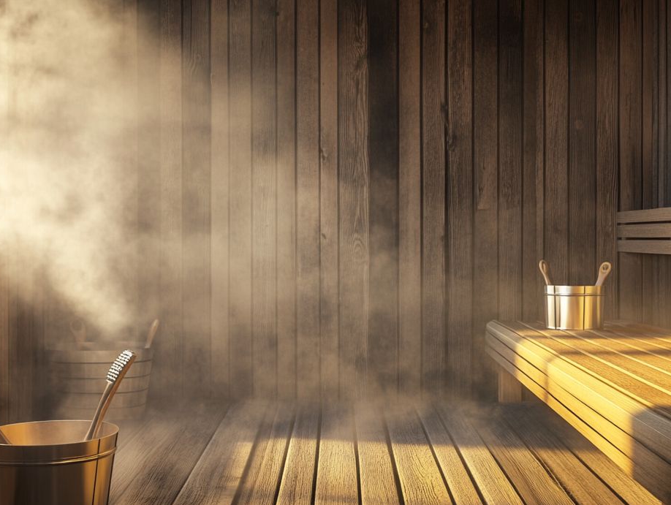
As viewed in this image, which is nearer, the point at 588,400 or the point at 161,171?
the point at 588,400

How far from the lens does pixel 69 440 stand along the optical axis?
1886mm

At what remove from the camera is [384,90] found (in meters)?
3.14

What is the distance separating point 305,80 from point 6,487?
6.59ft

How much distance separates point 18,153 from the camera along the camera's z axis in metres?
2.77

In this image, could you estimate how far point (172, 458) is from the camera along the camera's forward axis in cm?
238

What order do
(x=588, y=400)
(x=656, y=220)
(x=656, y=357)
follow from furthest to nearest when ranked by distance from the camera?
(x=656, y=220), (x=656, y=357), (x=588, y=400)

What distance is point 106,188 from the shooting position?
10.3 feet

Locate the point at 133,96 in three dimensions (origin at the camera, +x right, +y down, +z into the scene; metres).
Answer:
(-0.83, -0.64, 3.15)

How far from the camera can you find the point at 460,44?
314cm

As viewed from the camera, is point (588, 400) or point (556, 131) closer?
point (588, 400)

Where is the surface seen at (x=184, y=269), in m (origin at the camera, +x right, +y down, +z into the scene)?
(-0.62, 0.07, 3.19)

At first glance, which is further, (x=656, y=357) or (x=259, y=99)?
(x=259, y=99)

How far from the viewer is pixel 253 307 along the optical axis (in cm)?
318

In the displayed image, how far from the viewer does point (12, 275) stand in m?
2.74

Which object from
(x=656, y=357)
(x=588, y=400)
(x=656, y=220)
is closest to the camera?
(x=588, y=400)

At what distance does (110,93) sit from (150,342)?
3.37 feet

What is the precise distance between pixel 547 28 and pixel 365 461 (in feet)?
6.29

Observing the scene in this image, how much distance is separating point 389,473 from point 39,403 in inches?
58.7

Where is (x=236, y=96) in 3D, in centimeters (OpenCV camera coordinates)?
(-41, -64, 315)

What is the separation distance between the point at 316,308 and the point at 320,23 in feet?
3.84

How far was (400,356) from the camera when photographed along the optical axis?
10.4ft

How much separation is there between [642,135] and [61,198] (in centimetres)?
237
